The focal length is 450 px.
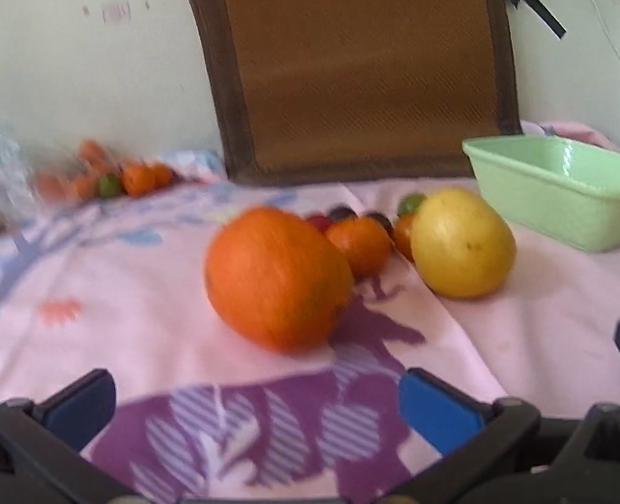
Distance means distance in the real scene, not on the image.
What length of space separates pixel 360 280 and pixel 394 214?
0.402 ft

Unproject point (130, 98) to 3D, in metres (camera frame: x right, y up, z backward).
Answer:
(-0.216, 0.191, -0.501)

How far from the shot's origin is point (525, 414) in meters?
0.087

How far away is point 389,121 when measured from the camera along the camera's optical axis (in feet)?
1.760

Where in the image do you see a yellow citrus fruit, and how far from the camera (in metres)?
[461,242], 0.225 metres

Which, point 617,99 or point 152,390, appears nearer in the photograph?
point 152,390

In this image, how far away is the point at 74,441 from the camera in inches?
3.88

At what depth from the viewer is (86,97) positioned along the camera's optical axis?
0.489m

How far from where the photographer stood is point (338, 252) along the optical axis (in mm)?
204

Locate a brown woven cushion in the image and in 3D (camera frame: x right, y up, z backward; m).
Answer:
(355, 45), at (0.058, 0.245, -0.498)

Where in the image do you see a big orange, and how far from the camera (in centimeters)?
(276, 278), 18.4 centimeters

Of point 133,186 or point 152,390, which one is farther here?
point 133,186

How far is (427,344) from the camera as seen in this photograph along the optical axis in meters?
0.217

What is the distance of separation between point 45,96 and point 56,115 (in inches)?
1.20

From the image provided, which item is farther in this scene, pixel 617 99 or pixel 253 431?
pixel 617 99

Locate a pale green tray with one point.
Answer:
[568, 190]

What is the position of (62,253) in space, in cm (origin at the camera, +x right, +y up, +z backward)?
(-19.6, 0.0, -32.1)

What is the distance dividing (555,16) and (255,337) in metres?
0.633

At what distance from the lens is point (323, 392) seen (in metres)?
0.189

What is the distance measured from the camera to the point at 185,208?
0.417 m

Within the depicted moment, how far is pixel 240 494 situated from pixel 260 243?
102mm
